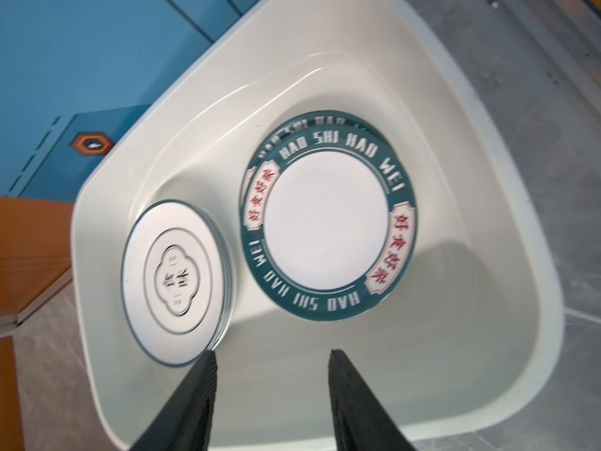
How much distance separates the camera from the point at (455, 137)? Use m.
=> The point at (455, 137) lies at roughly 0.177 meters from the camera.
Quick one: depth of the point at (188, 236)? Use m.
=> The point at (188, 236) appears at a camera distance of 0.320 meters.
Give me the range from the camera to the point at (193, 187). Use m.
=> The estimated depth of the point at (193, 187) from the camera is 0.348 meters.
How far into the scene is the point at (414, 253), counting from the camera? Use m.
=> As far as I can tell, the point at (414, 253) is 0.245 meters from the camera.
Range to the point at (199, 166)? Use m.
=> The estimated depth of the point at (199, 166) from the camera is 0.341 meters.
Am I right that the point at (314, 373) is closer to the camera than the point at (32, 340), or not?
=> yes
Could you tell me how far apart the point at (314, 373) and the point at (414, 253) really are? Use m.
=> The point at (314, 373) and the point at (414, 253) sit about 0.158 meters from each other.
what is distance between the point at (32, 340) and the point at (188, 236)
Use m.
=> From the point at (32, 340) to the point at (188, 236) it is 0.625 meters.
